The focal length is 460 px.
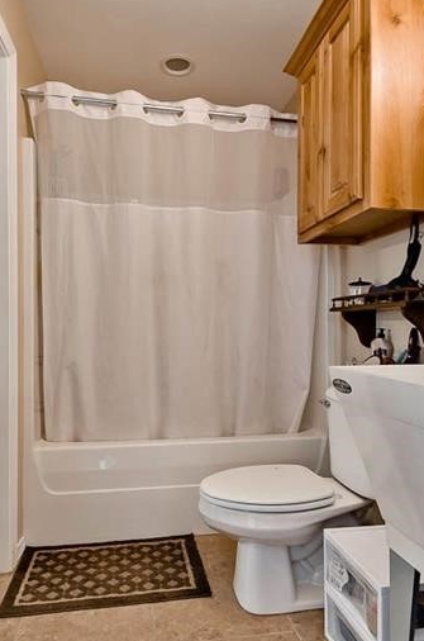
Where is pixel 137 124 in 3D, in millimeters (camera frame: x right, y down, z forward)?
(-345, -893, 2066)

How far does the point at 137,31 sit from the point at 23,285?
1.27 metres

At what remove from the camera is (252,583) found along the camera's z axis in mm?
1571

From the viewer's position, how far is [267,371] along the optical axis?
90.4 inches

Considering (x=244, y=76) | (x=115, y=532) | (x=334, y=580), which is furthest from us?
(x=244, y=76)

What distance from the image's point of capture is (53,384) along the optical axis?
2.05 metres

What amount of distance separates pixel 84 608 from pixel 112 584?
159mm

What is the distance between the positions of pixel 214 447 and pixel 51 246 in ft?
3.88

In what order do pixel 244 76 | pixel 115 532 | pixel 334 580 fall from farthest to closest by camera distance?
pixel 244 76 → pixel 115 532 → pixel 334 580

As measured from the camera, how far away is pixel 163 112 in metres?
2.10

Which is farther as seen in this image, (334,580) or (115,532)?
(115,532)

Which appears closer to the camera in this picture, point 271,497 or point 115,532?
point 271,497

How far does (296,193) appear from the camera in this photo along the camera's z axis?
2.22m

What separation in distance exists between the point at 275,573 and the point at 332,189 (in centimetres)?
135

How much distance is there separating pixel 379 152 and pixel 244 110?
0.99 m

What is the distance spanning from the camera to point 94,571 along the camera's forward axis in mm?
1773

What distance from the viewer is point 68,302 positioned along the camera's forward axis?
6.74 ft

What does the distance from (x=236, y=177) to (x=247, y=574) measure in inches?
66.0

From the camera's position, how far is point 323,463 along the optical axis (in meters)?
2.24

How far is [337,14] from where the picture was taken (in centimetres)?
159

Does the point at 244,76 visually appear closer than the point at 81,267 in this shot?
No

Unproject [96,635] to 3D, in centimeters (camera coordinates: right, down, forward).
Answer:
(-36, 98, 142)

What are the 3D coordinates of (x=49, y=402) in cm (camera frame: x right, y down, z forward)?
(-74, 37, 205)
